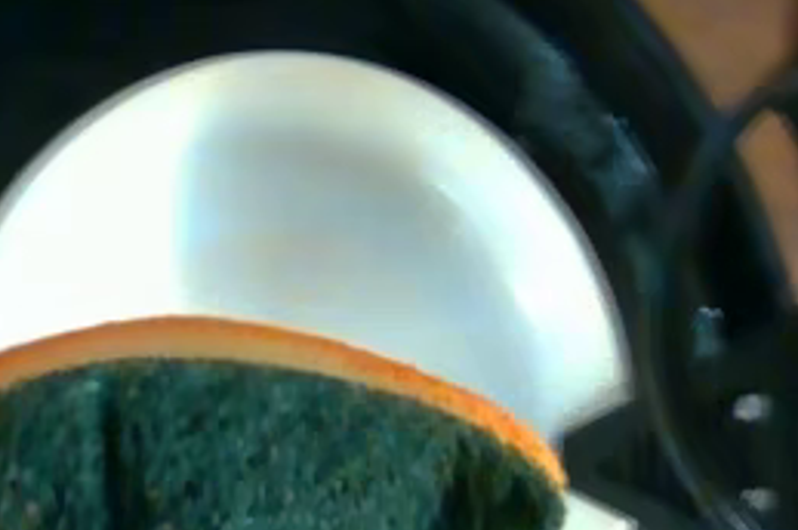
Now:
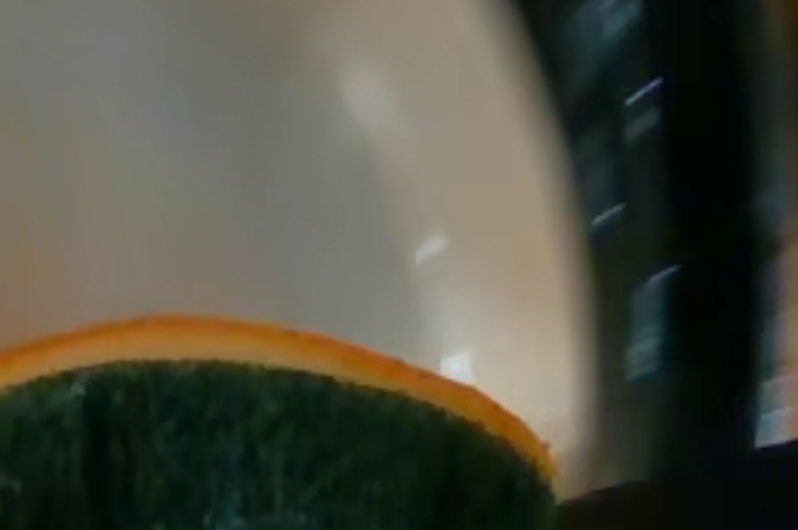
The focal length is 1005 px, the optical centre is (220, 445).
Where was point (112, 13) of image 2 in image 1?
[373, 222]
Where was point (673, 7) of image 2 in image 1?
[693, 170]
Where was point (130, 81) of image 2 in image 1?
[384, 248]
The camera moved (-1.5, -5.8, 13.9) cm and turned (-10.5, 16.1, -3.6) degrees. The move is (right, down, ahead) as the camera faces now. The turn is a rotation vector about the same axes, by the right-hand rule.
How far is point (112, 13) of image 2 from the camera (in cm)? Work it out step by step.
In image 1: (373, 222)
Lens distortion: small
Without the rotation = (373, 222) rotated by (10.5, -16.1, 3.6) degrees = (109, 21)
Shift in y = 21 - 13 = 8 px, too small to triangulate
Estimated depth ~ 11.1 cm
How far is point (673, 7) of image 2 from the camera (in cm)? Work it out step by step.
In image 1: (693, 170)
Lens distortion: small
Without the rotation = (693, 170) rotated by (10.5, -16.1, 3.6) degrees = (420, 16)
Shift in x = 420 - 673 = -253 px
Pixels from centre = 420 - 220 = 200 px
Depth = (focal length * move right - pixels from centre * move ahead) / shift = (1005 * (-1.5) - 200 * 13.9) / (-253) = (-1507.5 - 2780) / (-253) = -4287.5 / (-253) = 16.9 cm
